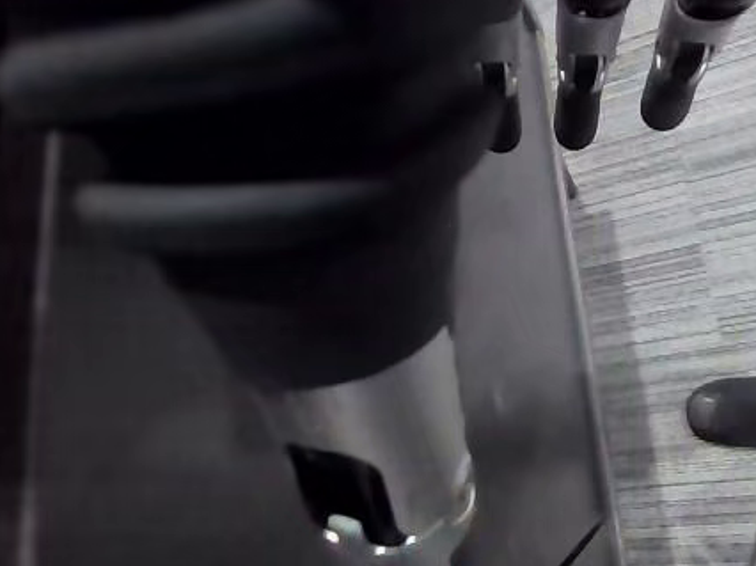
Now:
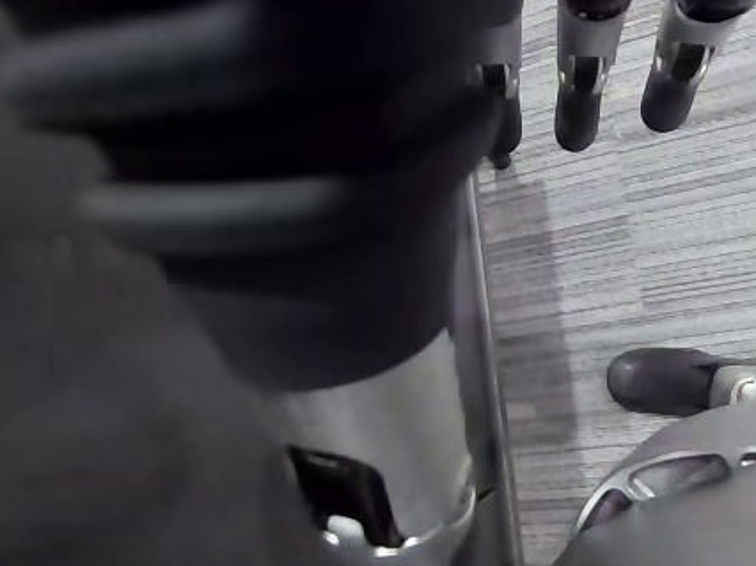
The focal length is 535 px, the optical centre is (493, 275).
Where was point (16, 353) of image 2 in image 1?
hidden
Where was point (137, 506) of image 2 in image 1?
hidden
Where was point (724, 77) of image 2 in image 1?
out of view
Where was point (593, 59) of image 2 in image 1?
on the gripper
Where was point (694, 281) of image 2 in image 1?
out of view
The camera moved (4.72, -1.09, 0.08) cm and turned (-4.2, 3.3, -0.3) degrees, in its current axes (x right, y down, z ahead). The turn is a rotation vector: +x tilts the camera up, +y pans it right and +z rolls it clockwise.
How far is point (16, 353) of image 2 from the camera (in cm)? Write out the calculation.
Match in image 1: hidden, so can't triangulate
Depth by eye ≈ 10.6 cm
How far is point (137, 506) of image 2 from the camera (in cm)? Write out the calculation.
Match in image 1: hidden, so can't triangulate
Depth by eye ≈ 12.2 cm
